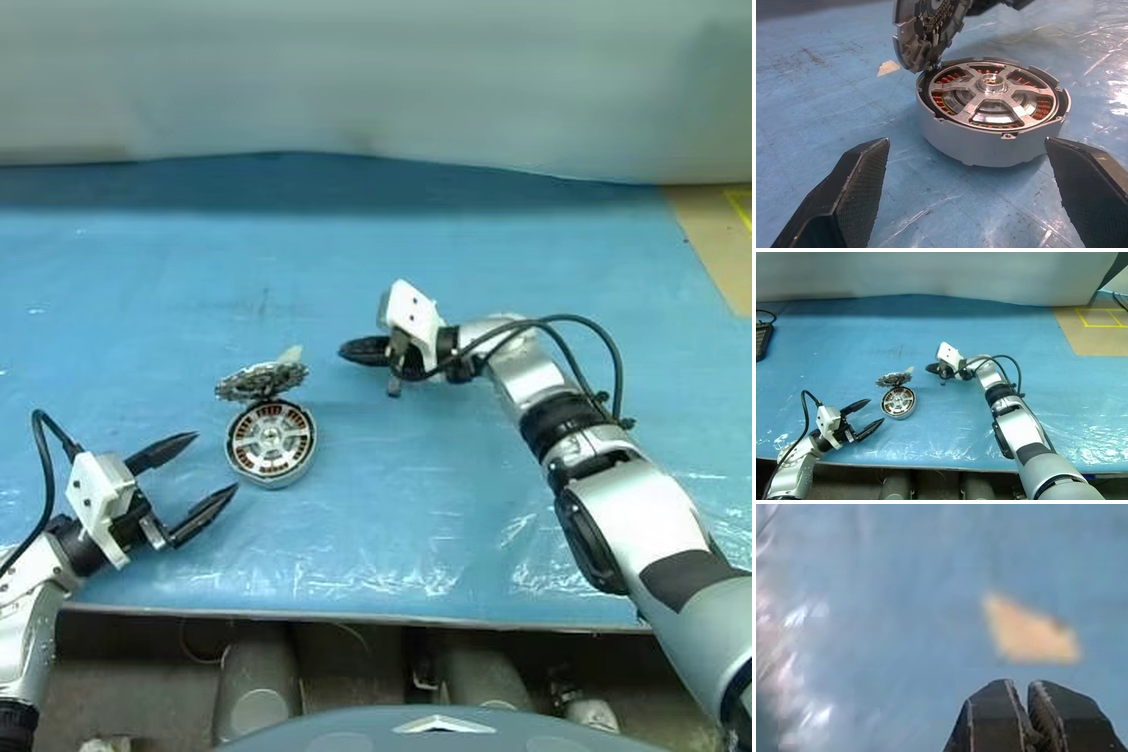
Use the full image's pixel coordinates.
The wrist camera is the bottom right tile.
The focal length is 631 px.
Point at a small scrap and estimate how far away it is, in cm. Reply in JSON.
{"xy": [1030, 632], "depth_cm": 18.4}
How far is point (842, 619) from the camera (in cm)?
17.9
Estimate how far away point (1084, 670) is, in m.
0.177
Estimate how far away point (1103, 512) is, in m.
0.220
